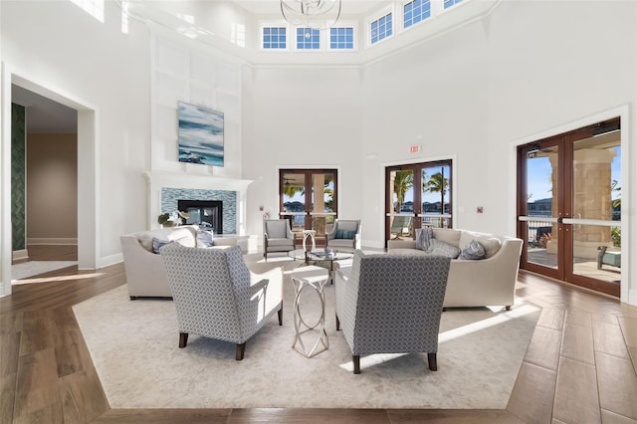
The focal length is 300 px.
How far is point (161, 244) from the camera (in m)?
4.035
